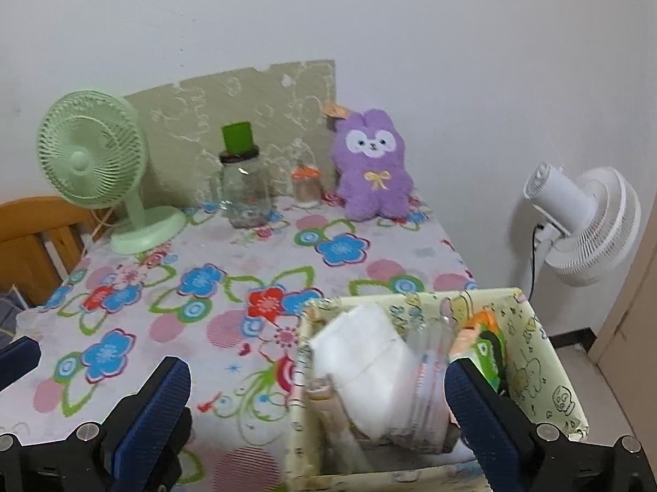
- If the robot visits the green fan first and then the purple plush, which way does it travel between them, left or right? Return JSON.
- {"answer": "right"}
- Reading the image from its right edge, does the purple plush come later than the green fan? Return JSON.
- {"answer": "no"}
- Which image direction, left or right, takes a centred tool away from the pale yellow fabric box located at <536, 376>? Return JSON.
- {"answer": "left"}
